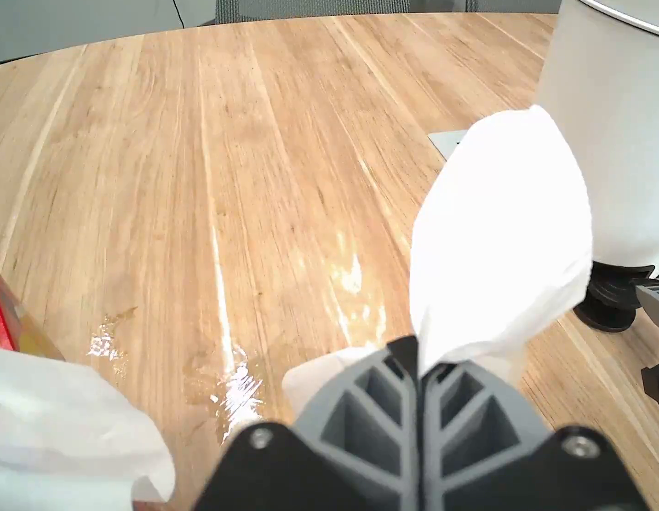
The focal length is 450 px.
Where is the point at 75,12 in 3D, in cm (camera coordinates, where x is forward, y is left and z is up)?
(225.4, 136.5, 124.2)

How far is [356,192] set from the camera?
476 millimetres

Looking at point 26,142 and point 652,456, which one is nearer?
point 652,456

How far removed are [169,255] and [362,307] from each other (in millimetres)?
180

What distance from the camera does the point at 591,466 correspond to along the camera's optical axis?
0.212ft

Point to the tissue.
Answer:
(499,243)

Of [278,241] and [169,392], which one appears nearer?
[169,392]

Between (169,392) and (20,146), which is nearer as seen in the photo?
(169,392)

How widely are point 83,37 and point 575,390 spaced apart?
9.361ft

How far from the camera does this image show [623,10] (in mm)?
225

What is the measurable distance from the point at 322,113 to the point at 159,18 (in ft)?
7.491

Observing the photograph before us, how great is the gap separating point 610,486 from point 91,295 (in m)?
0.405

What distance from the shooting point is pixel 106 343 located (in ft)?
1.159

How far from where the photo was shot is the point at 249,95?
2.078 ft

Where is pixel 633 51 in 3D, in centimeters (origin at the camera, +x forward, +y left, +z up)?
(23.0, -18.3, 12.6)

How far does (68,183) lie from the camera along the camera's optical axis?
49.3 cm

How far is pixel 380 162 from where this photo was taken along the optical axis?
0.516m

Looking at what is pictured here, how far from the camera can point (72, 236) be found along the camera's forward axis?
435mm
